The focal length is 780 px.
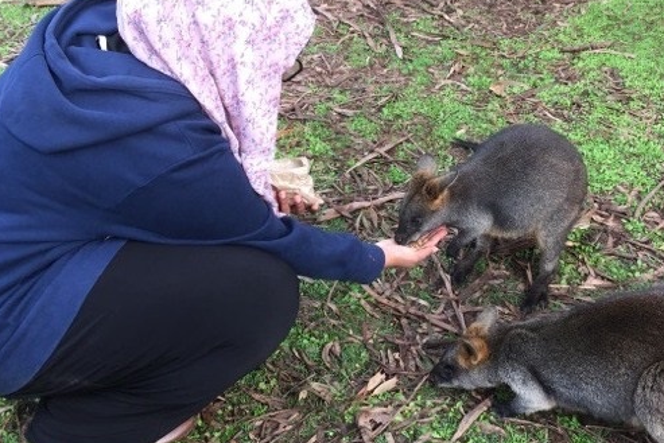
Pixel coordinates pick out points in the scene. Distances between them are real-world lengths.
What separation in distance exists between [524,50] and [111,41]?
3021 mm

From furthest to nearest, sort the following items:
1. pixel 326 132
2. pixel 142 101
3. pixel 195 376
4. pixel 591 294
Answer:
pixel 326 132, pixel 591 294, pixel 195 376, pixel 142 101

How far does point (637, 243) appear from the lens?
335cm

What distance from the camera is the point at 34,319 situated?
7.26ft

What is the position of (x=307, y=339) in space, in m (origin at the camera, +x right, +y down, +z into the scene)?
(-0.09, 0.47, 3.10)

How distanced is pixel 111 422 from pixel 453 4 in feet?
12.1

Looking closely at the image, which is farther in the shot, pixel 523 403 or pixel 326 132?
pixel 326 132

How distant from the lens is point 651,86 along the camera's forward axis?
425 cm

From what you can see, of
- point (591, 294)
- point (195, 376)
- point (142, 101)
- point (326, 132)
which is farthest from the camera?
point (326, 132)

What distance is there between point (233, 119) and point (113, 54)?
0.39m

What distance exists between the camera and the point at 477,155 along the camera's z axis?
136 inches

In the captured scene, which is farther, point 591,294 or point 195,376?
point 591,294

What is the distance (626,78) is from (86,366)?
3381mm

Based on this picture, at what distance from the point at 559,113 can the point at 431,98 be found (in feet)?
2.33

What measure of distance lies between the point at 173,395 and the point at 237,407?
0.42 meters

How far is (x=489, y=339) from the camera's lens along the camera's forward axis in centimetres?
291

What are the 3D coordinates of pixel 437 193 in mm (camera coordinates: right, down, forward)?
(448, -121, 3284)

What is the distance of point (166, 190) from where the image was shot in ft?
6.96

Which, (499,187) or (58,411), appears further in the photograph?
(499,187)

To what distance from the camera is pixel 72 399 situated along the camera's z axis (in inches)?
98.9

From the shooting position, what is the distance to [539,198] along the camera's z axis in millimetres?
3174

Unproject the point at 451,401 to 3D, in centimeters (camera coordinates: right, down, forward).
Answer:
(44, 67, 288)

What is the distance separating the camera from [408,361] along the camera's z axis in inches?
118
